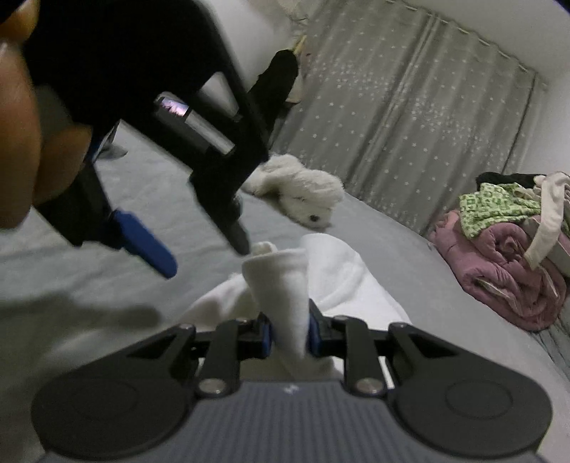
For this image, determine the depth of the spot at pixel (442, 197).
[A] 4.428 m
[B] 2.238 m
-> B
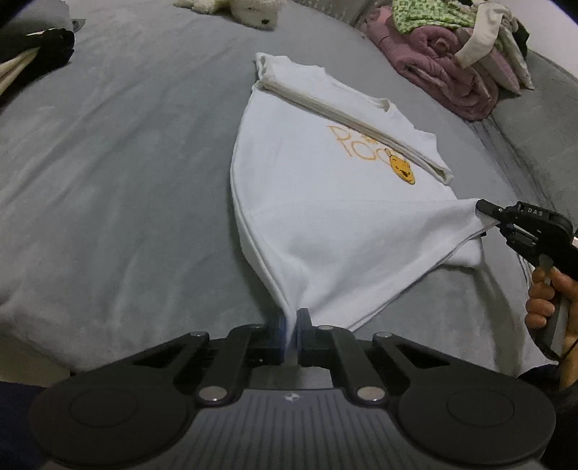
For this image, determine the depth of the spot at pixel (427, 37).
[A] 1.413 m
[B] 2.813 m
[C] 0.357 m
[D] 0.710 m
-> D
